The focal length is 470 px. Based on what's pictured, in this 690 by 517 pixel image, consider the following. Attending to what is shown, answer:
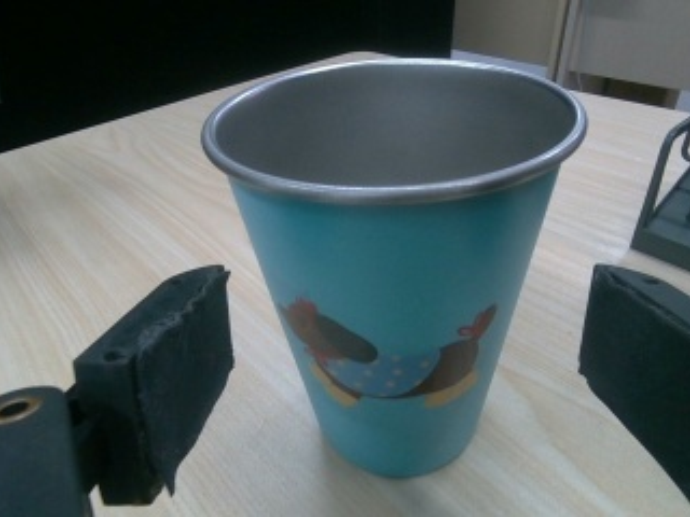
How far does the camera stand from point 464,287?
98 mm

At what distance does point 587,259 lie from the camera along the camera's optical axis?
0.24 m

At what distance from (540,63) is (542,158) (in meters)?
1.67

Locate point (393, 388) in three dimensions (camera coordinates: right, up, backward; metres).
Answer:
(0.012, -0.033, -0.119)

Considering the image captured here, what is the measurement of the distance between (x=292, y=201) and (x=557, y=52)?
163.2cm

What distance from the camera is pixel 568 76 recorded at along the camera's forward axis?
1.48m

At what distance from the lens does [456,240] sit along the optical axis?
89 millimetres

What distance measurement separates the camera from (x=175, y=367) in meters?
0.07

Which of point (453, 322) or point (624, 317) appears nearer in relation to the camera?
point (624, 317)

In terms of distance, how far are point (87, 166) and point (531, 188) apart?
381 millimetres

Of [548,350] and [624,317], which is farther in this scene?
[548,350]

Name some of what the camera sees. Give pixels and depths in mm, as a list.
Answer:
- cup [393,291]: 97 mm

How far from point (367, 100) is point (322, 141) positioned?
0.02m

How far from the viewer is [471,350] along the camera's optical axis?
0.378 feet

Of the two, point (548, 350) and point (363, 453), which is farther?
point (548, 350)

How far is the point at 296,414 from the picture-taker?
179 mm

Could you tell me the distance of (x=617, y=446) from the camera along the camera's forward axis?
156 mm

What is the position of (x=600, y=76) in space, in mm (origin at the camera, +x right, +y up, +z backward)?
(798, 569, -1423)
